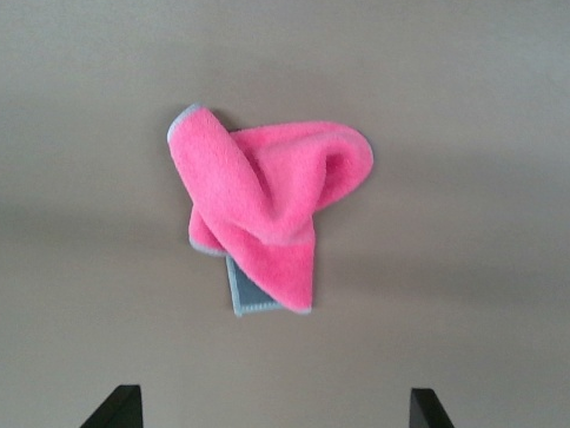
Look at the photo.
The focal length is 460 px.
- which nearer the point at (318, 309) or the towel seen at (266, 206): The towel seen at (266, 206).
- depth separation the point at (59, 4) to the point at (458, 303): 61 millimeters.
- the point at (409, 264) depth from viewpoint: 402 millimeters.
- the point at (47, 142) z-depth: 381 millimeters.
- farther object (the point at (365, 359) | the point at (372, 78)): The point at (365, 359).
- Euclidean the towel seen at (266, 206)–the point at (59, 4): 215 millimeters.
- measured distance the point at (318, 309) to the point at (372, 78): 207 millimeters.
